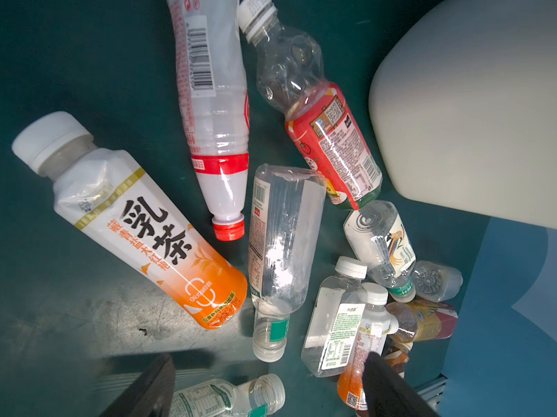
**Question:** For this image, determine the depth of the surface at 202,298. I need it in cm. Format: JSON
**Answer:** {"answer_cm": 18.9}

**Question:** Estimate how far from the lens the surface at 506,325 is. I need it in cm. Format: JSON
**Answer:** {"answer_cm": 57.7}

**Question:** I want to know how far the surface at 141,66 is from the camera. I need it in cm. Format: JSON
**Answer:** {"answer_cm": 18.7}

